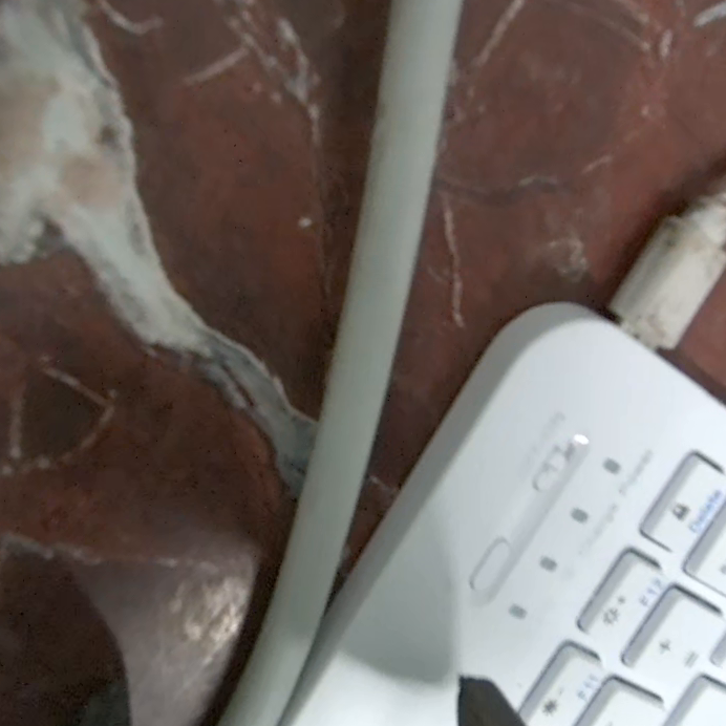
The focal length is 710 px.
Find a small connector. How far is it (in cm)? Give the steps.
Pixel: (679, 268)
Edges: (645, 246), (711, 289)
Apparent size = sqrt((711 - 645)^2 + (289 - 246)^2) = 79 px
True size ≈ 1.1 cm
Depth = focal length * true size / apparent size = 710 * 1.1 / 79 = 9.9 cm
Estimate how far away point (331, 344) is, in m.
0.091
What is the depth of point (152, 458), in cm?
8.9
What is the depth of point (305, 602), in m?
0.092
